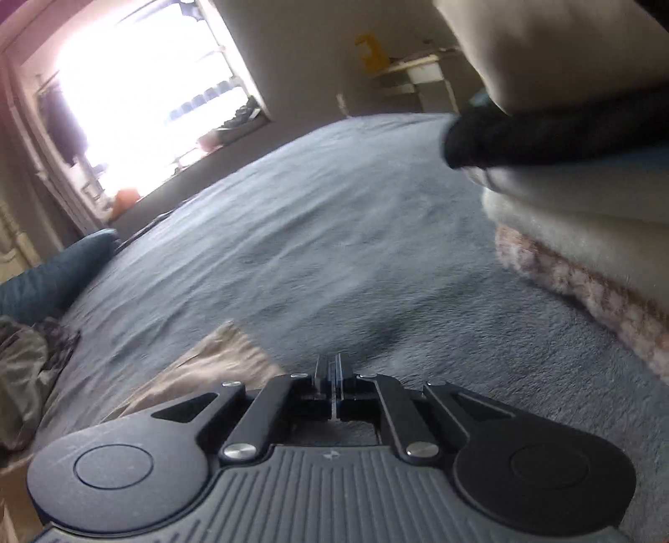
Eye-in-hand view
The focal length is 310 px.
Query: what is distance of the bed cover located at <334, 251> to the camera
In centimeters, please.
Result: Approximately 28.7 cm.
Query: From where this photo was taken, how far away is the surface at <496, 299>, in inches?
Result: Approximately 6.4 in.
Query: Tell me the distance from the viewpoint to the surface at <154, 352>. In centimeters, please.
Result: Approximately 28.9 cm.
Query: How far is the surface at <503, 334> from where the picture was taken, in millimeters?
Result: Approximately 143 mm.
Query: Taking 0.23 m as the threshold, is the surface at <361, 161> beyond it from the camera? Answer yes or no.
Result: Yes.
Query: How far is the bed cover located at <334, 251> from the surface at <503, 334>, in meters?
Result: Approximately 0.177 m.
